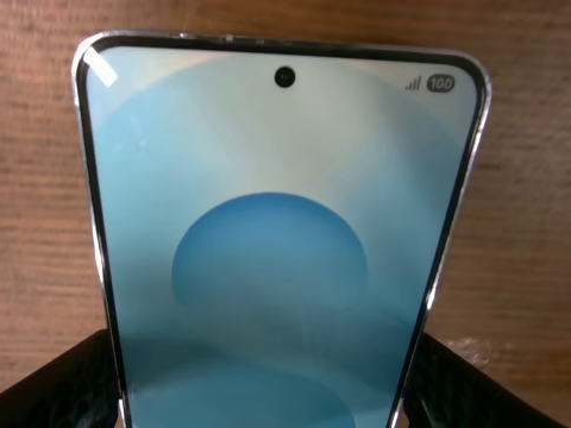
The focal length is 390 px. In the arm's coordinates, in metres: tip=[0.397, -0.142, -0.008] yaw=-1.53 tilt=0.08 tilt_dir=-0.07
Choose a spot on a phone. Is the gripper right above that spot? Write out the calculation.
Phone: pixel (276, 238)
Where the gripper would land: (261, 351)
Gap right in the image ~ 0.003 m
Gap up in the image ~ 0.035 m
Image right, in the arm's axes = (cos(yaw), sin(yaw)) = (cos(-1.53), sin(-1.53)) = (0.041, -0.999)
Image up, in the arm's axes = (-sin(yaw), cos(yaw)) = (0.999, 0.041)
Move = gap right * image right + gap up * image up = 0.003 * (0.041, -0.999) + 0.035 * (0.999, 0.041) = (0.035, -0.002) m
New position = tip + move = (0.397, -0.142) + (0.035, -0.002) = (0.432, -0.144) m
Distance to move = sqrt(0.035**2 + (-0.002)**2) = 0.035 m
Lined up (within 0.02 m)? 0.035 >= 0.02, so no
